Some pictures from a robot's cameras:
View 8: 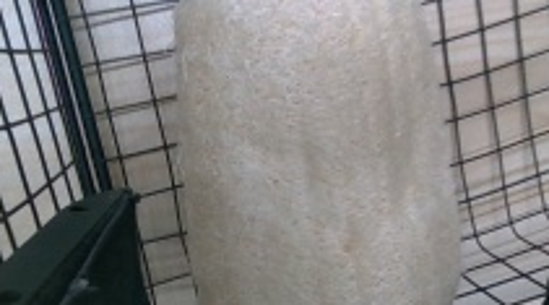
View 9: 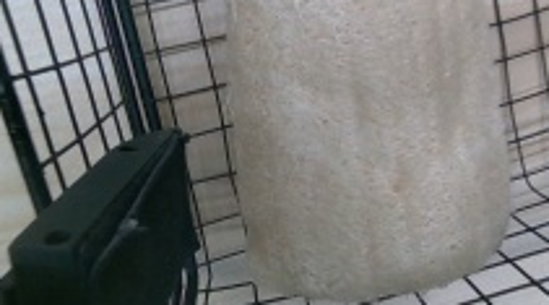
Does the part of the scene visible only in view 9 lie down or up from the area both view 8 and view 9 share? down
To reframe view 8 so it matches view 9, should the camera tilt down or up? down
